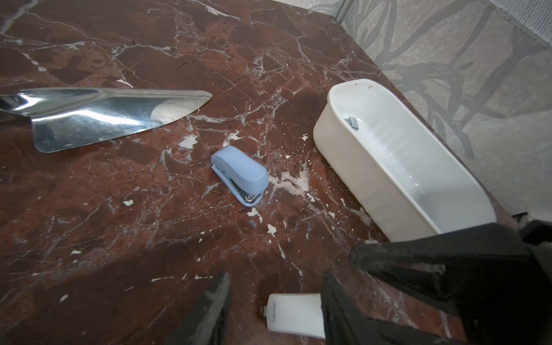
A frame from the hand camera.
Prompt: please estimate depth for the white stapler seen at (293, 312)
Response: About 138 millimetres

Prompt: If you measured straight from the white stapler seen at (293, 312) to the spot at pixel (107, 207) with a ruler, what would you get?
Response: About 163 millimetres

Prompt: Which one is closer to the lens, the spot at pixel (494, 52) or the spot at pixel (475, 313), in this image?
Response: The spot at pixel (475, 313)

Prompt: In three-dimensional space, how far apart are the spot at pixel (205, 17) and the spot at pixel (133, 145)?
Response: About 279 millimetres

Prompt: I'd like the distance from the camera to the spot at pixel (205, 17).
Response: About 342 millimetres

